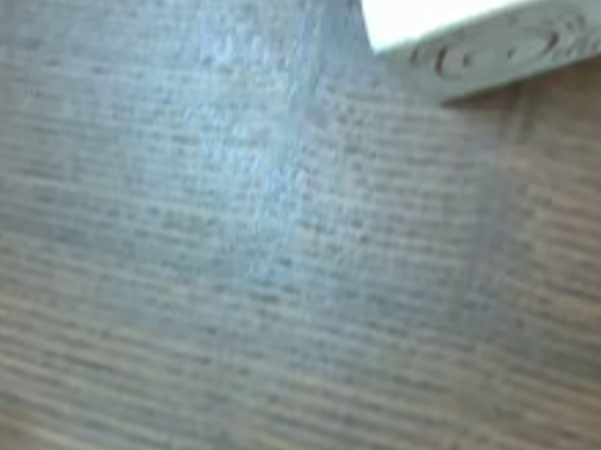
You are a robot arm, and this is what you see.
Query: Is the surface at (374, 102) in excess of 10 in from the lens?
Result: No.
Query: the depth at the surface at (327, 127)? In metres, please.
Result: 0.151 m or so.
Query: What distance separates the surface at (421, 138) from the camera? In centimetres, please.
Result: 14.4 cm, roughly.
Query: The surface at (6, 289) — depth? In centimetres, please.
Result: Approximately 17.7 cm.
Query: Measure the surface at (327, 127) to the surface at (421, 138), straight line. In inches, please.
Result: ~0.6 in
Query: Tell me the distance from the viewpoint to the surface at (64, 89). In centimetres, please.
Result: About 17.4 cm from the camera.
